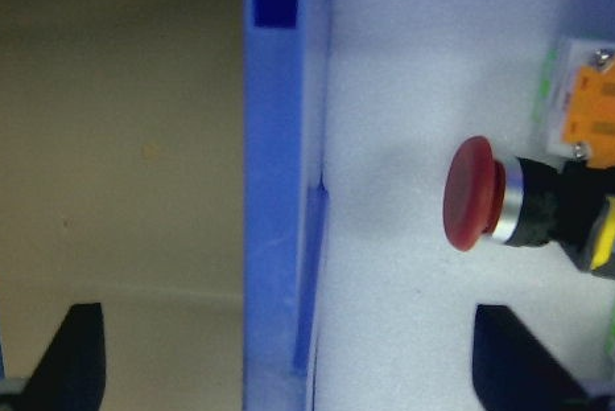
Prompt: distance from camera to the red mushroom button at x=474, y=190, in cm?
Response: 19 centimetres

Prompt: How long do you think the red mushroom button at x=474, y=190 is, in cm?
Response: 4 centimetres

